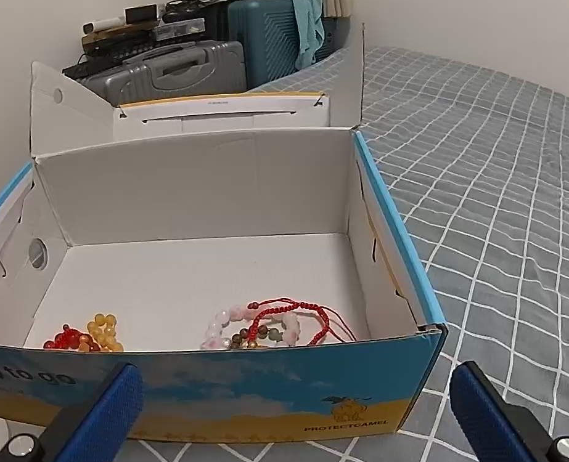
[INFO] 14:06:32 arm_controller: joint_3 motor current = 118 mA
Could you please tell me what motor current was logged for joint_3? The logged motor current for joint_3 was 118 mA.
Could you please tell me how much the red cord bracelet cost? Sorry, the photo can't tell me that.
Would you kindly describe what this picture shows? An open cardboard box with beaded bracelets inside sits on a grey checked surface between two gripper fingers, with suitcases in the background.
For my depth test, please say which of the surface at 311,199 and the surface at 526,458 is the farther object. The surface at 311,199 is farther.
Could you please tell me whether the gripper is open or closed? The gripper is open.
